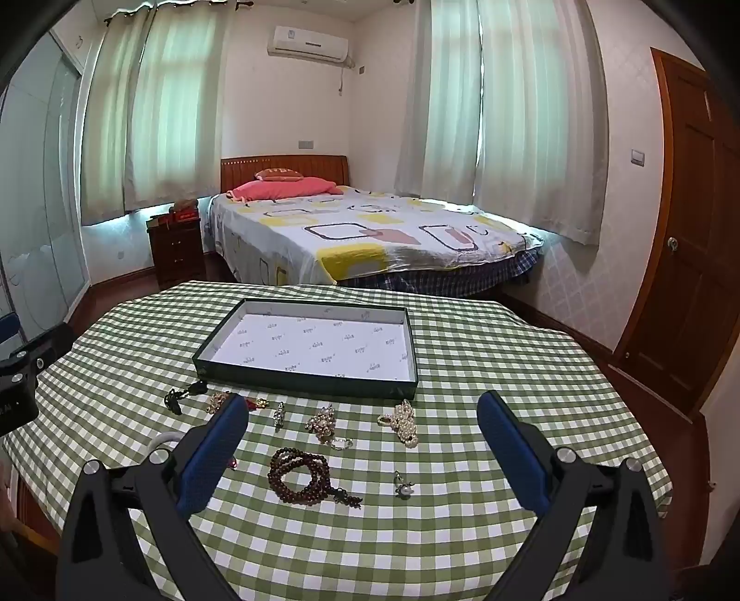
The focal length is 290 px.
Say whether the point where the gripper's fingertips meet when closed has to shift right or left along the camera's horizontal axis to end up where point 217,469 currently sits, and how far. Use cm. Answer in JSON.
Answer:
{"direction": "left", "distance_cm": 4.9}

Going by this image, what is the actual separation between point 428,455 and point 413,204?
1874mm

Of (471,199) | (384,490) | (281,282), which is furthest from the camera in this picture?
(471,199)

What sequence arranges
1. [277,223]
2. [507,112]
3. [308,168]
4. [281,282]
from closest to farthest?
[281,282]
[277,223]
[507,112]
[308,168]

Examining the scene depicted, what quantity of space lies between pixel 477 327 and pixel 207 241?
98.43 inches

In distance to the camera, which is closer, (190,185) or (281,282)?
(281,282)

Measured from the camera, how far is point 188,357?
42.9 cm

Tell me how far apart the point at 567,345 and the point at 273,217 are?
47.23 inches

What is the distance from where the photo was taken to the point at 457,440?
317 mm

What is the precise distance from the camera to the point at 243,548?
0.18 m

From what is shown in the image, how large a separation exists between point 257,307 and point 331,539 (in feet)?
1.52

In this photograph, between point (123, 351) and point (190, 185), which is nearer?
point (123, 351)

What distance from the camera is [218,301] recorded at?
0.61 m

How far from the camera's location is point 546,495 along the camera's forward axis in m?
0.05

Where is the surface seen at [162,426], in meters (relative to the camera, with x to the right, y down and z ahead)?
(-0.269, 0.146, 0.296)

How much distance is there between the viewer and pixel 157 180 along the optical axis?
1753 mm

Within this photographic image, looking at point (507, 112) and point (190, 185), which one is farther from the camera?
point (190, 185)

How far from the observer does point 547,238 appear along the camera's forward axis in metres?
1.43

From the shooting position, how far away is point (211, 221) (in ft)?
6.74

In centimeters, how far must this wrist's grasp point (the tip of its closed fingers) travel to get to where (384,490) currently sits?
19.6

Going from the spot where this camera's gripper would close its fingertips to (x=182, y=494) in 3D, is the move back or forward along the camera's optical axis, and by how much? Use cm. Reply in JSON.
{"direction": "back", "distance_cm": 7.5}

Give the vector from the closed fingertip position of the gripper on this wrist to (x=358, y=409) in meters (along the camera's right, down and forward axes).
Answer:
(-0.003, 0.085, 0.234)

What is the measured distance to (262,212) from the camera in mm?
1358

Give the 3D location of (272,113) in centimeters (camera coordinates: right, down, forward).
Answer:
(-86.4, -201.9, 216.2)

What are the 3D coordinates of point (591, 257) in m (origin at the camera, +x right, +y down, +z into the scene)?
(1.347, -0.355, 1.214)

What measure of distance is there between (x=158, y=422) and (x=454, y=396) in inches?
16.73

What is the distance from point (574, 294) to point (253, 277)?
1801 mm
